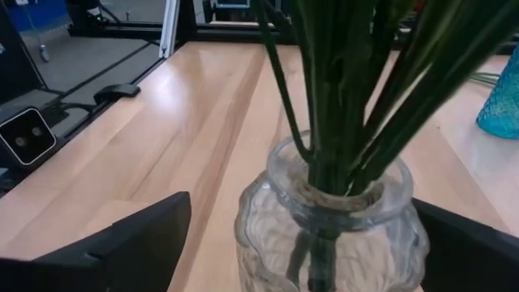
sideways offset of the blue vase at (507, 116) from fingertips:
right 258 millimeters
